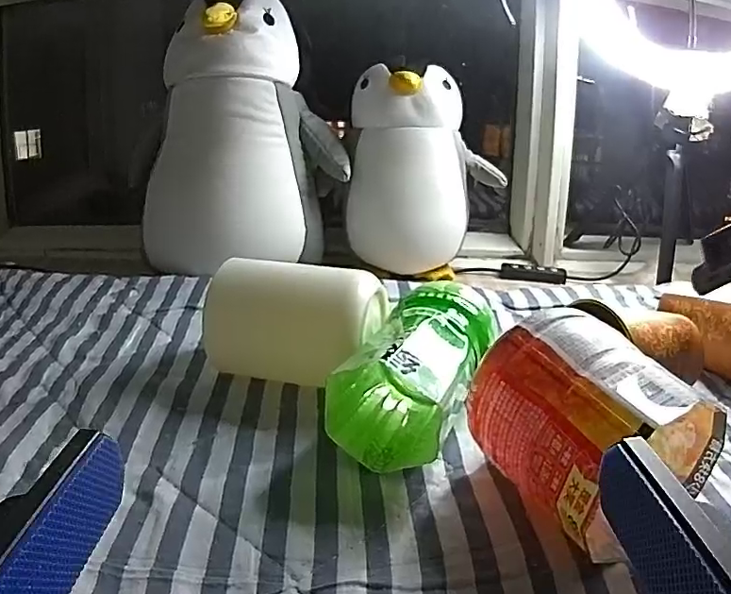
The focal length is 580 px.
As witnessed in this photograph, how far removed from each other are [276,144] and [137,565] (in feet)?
1.263

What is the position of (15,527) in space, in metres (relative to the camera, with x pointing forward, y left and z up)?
(0.073, 0.054, -0.037)

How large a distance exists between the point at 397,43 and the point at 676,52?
29.8cm

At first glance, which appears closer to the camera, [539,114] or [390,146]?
[390,146]

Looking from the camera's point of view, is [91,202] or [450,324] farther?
[91,202]

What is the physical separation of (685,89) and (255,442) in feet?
1.648

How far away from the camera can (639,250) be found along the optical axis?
0.640 m

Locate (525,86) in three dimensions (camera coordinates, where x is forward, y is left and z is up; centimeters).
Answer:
(58.9, -17.6, 22.8)

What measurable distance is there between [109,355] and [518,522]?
0.287 meters

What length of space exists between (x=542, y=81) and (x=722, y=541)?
1.908 ft

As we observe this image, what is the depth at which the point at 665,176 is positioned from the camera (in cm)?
53.2

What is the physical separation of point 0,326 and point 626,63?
60.6 cm

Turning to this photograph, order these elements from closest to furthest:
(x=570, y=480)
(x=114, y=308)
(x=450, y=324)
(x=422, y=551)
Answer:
(x=570, y=480), (x=422, y=551), (x=450, y=324), (x=114, y=308)

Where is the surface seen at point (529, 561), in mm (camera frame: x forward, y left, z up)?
(218, -68, -111)

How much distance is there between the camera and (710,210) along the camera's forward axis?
2.152ft

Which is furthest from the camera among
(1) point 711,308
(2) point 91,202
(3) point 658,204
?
(2) point 91,202

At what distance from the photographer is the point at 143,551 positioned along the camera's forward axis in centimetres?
21.4

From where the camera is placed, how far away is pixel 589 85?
0.594m

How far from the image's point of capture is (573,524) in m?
0.200

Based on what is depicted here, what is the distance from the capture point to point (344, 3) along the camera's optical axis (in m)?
0.572

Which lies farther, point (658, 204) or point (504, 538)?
point (658, 204)

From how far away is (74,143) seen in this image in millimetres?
634

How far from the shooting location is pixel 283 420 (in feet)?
1.040
